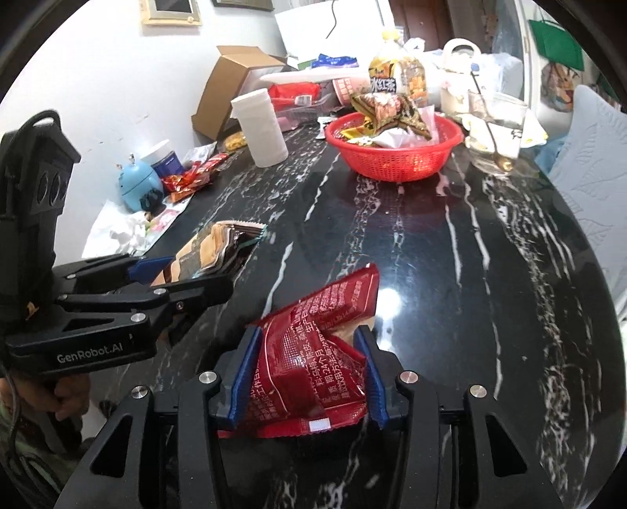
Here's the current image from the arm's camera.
Of the surface at [332, 259] and the surface at [195, 386], the shallower in depth is the surface at [195, 386].
From where the picture was taken, the surface at [294, 196] is about 11.7 in away.
In this photo, of the surface at [269, 196] and the surface at [213, 253], the more distant one is the surface at [269, 196].
